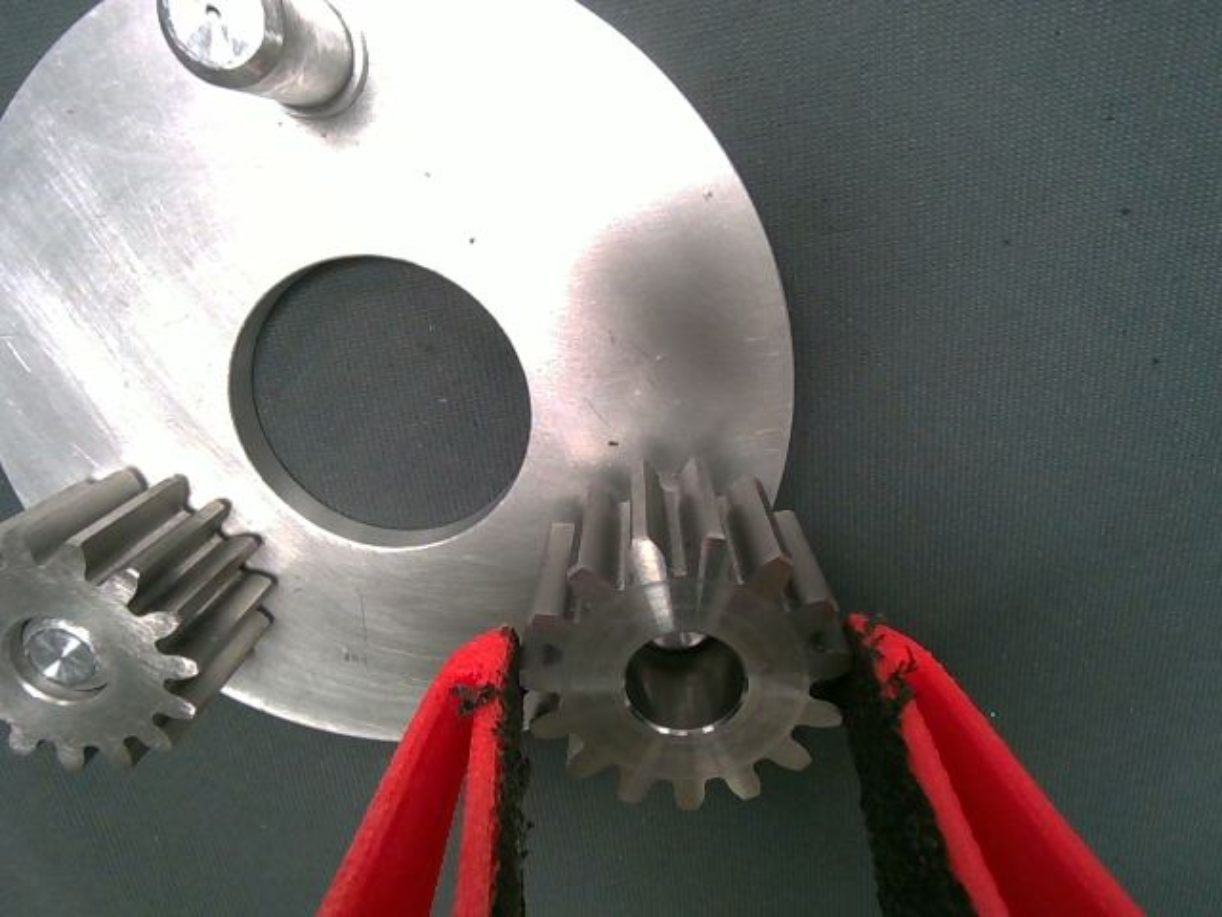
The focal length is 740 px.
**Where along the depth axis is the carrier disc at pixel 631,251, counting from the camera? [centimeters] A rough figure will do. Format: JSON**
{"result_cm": 11}

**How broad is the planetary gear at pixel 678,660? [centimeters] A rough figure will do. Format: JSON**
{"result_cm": 4}

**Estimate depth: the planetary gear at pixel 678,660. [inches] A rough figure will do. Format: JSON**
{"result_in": 4}

